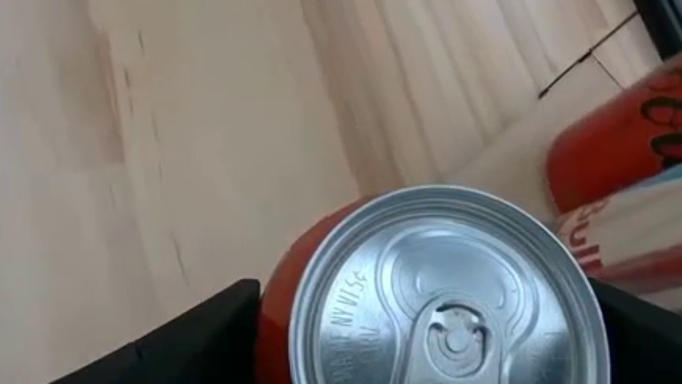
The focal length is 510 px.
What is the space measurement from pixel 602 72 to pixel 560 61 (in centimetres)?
6.3

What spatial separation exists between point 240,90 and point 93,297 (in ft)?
0.41

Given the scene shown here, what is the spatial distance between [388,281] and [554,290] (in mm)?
29

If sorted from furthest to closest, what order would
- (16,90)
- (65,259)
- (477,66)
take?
(477,66)
(16,90)
(65,259)

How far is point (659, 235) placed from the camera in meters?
0.13

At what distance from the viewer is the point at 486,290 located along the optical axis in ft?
0.27

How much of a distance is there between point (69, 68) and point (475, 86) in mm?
230

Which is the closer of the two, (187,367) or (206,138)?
(187,367)

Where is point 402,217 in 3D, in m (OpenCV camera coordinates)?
(0.011, 0.004, 0.086)

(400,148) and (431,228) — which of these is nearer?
(431,228)

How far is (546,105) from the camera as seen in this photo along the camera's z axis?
0.27 meters

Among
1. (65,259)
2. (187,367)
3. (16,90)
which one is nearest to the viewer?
(187,367)

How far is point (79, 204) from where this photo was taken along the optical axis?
9.45 inches

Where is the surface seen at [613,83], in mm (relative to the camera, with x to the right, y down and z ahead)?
(162, -64, 292)

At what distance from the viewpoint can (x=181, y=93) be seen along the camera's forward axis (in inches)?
10.70

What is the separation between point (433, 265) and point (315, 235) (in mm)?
21

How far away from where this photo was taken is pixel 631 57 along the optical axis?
374 mm

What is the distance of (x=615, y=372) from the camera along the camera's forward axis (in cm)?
8.4

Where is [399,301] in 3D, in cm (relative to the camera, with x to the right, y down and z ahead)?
(1.0, 1.8, 8.1)

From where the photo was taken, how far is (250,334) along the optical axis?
0.314 ft

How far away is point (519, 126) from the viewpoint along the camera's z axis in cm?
26.2

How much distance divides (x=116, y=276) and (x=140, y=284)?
0.035 ft

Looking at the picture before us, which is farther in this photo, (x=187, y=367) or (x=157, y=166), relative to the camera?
(x=157, y=166)
